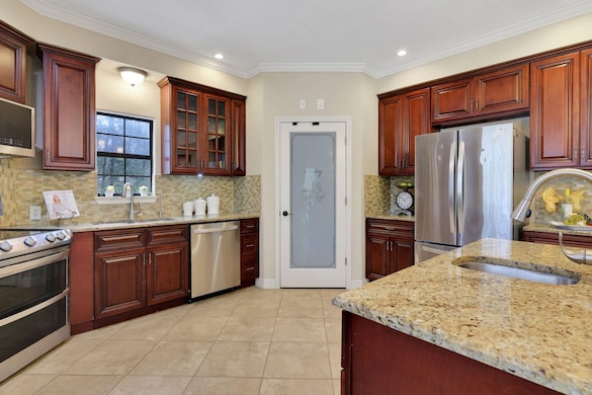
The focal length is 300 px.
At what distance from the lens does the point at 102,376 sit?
2.03 meters

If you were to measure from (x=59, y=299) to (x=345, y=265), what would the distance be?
2.87 metres

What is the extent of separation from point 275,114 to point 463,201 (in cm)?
239

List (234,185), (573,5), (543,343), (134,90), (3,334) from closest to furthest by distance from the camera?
(543,343) < (3,334) < (573,5) < (134,90) < (234,185)

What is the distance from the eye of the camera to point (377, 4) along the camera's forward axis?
2.61 meters

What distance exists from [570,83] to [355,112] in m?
2.07

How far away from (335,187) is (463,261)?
2517mm

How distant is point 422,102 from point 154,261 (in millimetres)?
3493

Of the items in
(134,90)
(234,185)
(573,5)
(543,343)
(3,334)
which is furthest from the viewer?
(234,185)

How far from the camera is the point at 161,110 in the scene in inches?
144

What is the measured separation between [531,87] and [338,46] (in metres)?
1.96

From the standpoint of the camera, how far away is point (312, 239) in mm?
3887

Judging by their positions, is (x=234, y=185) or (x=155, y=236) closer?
(x=155, y=236)

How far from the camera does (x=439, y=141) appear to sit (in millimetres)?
3107

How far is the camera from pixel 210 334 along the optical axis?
259 cm

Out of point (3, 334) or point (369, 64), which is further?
point (369, 64)

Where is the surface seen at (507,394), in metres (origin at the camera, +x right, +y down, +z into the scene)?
(0.42, 0.39, 0.59)

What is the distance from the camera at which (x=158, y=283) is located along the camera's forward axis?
3059 millimetres

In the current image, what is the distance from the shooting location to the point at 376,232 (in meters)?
3.77

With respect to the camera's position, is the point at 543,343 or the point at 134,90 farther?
the point at 134,90

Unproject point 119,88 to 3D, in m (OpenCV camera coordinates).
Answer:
(-1.95, -1.20, 3.39)

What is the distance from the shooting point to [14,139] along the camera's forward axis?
238 cm

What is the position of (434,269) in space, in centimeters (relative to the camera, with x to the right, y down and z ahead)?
(55, 28, 117)
